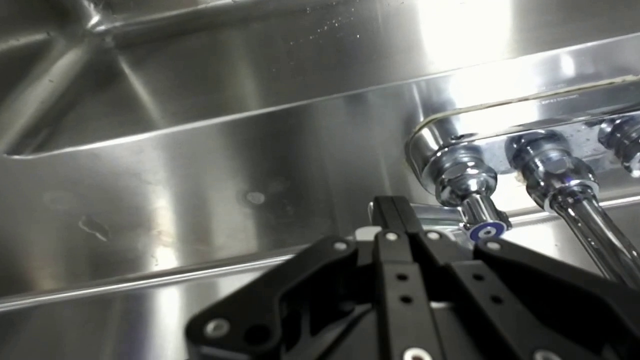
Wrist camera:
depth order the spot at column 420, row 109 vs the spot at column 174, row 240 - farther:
The spot at column 174, row 240
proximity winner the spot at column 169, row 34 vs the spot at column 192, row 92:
The spot at column 192, row 92
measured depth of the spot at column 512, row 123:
21.0 cm
